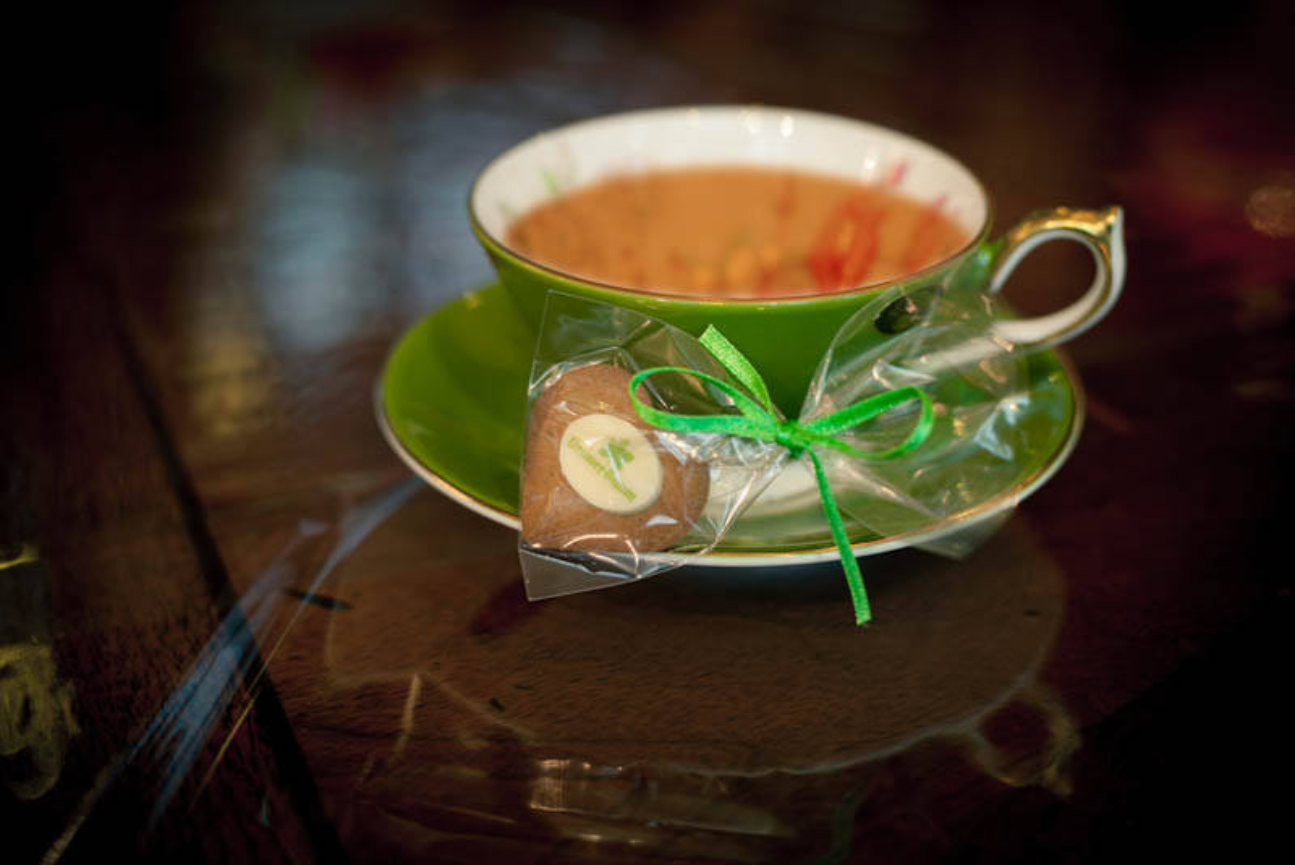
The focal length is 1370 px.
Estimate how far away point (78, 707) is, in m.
0.228
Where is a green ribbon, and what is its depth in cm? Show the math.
Position in the image: (792, 433)
Edges: (653, 368), (892, 459)
Size in pixels = sqrt((892 - 653)^2 + (459 - 368)^2) = 256 px
Physical size ≈ 4.5 cm
Distance = focal length * physical size / size in pixels = 1370 * 4.5 / 256 = 24.1 cm
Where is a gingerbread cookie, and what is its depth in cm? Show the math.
Position in the image: (604, 470)
Edges: (541, 392), (667, 548)
Size in pixels = sqrt((667 - 541)^2 + (548 - 392)^2) = 201 px
Physical size ≈ 3.5 cm
Distance = focal length * physical size / size in pixels = 1370 * 3.5 / 201 = 23.9 cm
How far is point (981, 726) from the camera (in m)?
0.224
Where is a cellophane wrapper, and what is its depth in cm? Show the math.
Position in the image: (763, 467)
Edges: (525, 462), (1030, 409)
Size in pixels = sqrt((1030 - 525)^2 + (462 - 409)^2) = 508 px
Physical size ≈ 9.3 cm
Distance = focal length * physical size / size in pixels = 1370 * 9.3 / 508 = 25.1 cm
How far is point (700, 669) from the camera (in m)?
0.234
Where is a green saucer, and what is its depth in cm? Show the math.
Position in the image: (488, 426)
Edges: (376, 397), (1041, 485)
Size in pixels = sqrt((1041 - 376)^2 + (485 - 397)^2) = 671 px
Physical size ≈ 13.5 cm
Distance = focal length * physical size / size in pixels = 1370 * 13.5 / 671 = 27.6 cm
